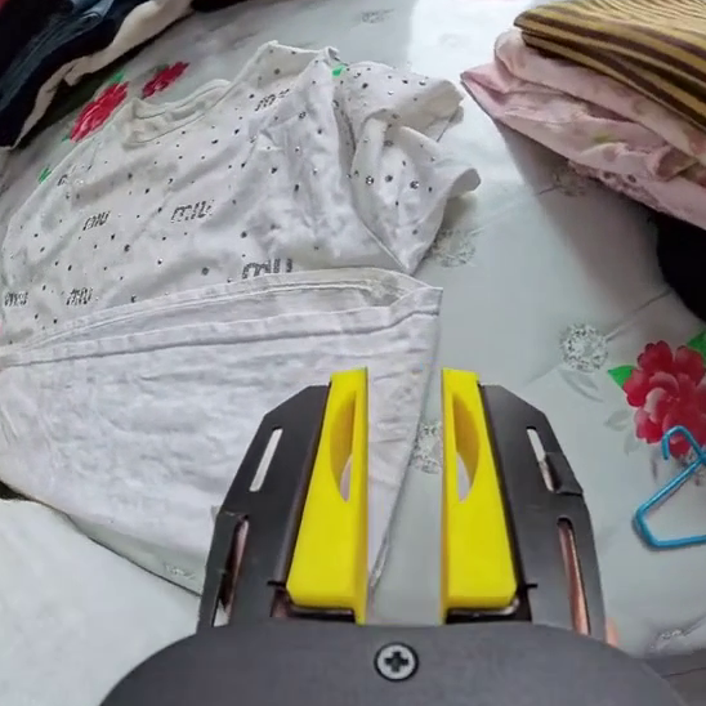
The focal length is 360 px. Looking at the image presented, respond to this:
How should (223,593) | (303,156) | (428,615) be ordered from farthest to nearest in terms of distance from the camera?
(303,156), (428,615), (223,593)

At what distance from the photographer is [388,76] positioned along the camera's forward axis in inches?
11.14

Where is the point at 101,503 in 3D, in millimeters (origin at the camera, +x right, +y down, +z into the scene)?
(-261, 145, 300)

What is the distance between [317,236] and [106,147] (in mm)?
445

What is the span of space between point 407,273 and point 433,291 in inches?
1.00

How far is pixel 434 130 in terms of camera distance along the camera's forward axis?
1.011 feet

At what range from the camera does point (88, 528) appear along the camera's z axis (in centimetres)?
30.5

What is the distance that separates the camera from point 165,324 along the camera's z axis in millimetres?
326

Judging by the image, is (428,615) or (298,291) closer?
(428,615)

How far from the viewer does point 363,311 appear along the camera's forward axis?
280mm

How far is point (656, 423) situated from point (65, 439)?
574mm

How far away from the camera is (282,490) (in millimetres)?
77

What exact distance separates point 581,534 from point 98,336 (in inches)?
17.47

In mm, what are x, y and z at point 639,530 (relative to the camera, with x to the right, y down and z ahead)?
(210, 127, 191)

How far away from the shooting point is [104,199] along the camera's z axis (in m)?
0.41

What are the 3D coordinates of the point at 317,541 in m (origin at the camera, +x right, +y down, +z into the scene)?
(-0.008, 0.037, 0.066)

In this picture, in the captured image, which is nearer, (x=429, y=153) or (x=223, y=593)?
(x=223, y=593)

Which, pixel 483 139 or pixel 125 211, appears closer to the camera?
pixel 483 139

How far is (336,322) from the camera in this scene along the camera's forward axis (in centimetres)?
28.3

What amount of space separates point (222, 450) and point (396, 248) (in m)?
0.21

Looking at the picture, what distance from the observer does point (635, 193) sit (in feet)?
0.72

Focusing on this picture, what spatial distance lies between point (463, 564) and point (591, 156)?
29.0 cm

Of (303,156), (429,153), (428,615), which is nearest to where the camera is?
(428,615)
